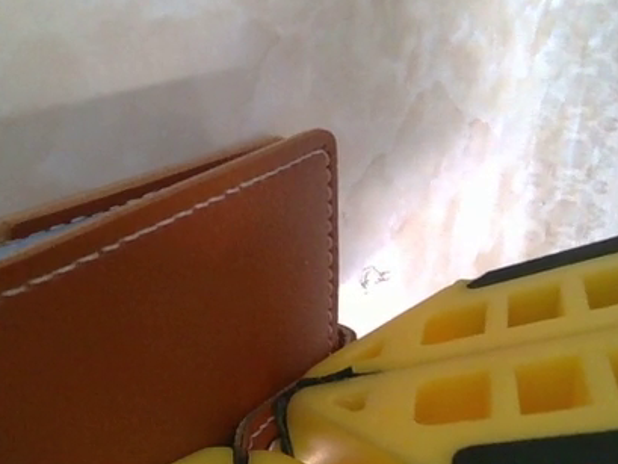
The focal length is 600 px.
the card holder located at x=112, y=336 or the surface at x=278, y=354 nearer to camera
The card holder located at x=112, y=336
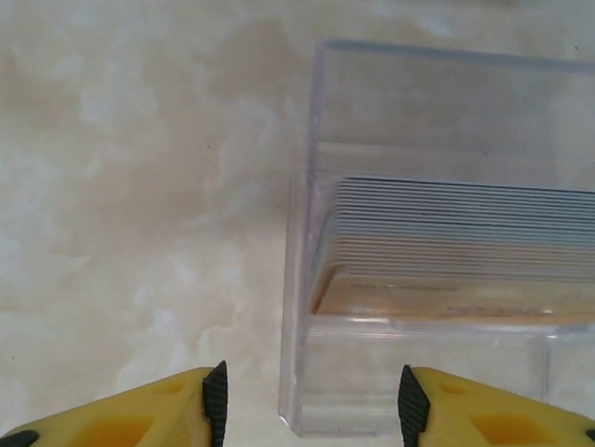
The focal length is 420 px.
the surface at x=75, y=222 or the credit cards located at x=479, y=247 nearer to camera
The credit cards located at x=479, y=247
